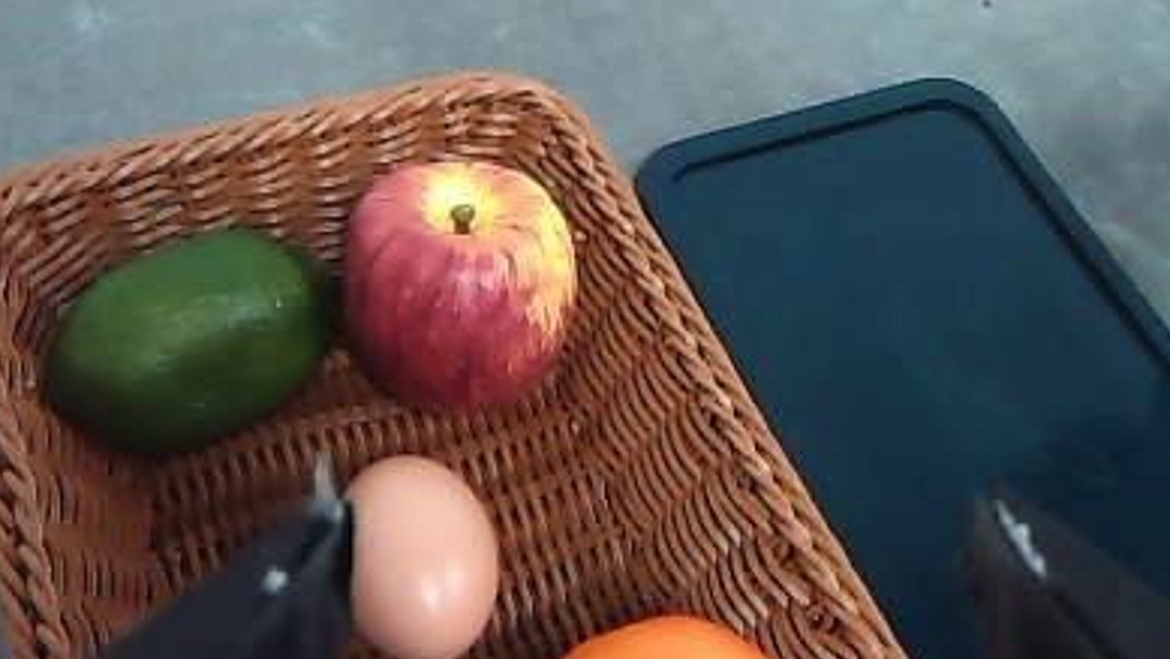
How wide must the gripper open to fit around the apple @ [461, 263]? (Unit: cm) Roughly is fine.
7
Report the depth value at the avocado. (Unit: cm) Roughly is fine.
38
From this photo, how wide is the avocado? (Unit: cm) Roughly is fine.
6
